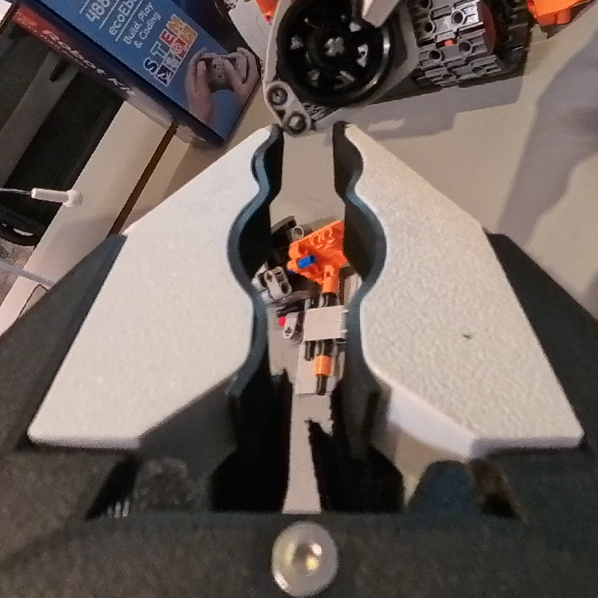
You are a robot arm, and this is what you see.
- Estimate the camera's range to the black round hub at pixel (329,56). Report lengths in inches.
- 4.9 inches
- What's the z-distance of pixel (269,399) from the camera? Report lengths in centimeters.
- 27.7 centimeters
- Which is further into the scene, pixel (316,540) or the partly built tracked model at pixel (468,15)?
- the partly built tracked model at pixel (468,15)
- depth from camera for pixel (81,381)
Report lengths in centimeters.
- 7.4 centimeters
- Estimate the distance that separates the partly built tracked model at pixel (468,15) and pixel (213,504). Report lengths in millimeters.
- 240 millimeters
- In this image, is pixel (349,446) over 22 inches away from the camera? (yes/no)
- no
